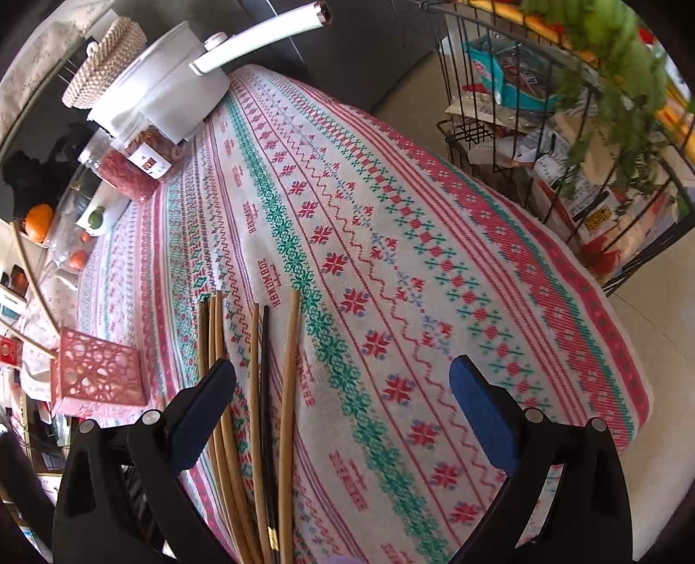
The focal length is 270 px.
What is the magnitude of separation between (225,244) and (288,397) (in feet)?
0.467

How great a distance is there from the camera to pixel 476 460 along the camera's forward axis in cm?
10.3

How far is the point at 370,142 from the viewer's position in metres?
0.194

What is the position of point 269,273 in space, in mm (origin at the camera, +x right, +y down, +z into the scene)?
(-52, -9, 188)

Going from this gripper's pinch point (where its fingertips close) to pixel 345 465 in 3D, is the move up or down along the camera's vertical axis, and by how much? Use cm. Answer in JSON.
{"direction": "down", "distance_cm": 6.2}

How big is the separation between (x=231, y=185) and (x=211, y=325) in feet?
0.486

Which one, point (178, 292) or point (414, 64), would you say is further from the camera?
point (414, 64)

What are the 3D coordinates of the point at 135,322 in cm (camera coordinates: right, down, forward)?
(-23.9, 4.2, 23.9)

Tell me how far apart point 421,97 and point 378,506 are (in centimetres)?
86.3

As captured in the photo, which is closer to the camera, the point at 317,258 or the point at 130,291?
the point at 317,258

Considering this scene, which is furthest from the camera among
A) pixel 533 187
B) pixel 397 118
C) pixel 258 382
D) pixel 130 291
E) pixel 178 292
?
pixel 397 118

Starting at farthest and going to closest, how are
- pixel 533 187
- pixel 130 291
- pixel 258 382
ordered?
pixel 130 291 → pixel 533 187 → pixel 258 382

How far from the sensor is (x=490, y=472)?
9.8cm

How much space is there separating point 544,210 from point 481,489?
0.222 metres

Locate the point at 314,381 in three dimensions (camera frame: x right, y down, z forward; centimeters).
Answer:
(-1.6, 5.5, 14.7)

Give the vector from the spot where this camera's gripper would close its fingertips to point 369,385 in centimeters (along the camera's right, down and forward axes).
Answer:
(1.3, 1.7, 0.8)

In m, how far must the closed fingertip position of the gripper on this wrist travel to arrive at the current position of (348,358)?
0.019

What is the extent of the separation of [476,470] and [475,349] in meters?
0.066

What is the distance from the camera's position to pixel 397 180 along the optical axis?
6.77 inches

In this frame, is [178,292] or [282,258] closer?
[282,258]

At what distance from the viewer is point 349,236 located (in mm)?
173

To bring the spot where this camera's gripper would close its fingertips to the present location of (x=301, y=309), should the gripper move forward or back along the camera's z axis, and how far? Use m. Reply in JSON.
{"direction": "forward", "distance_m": 0.040}

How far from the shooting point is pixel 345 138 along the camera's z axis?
20.6 centimetres

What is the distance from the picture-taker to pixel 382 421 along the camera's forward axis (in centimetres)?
12.7

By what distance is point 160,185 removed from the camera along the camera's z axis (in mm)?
323

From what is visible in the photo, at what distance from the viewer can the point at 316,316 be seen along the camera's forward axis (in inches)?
6.32

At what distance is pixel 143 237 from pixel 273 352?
283mm
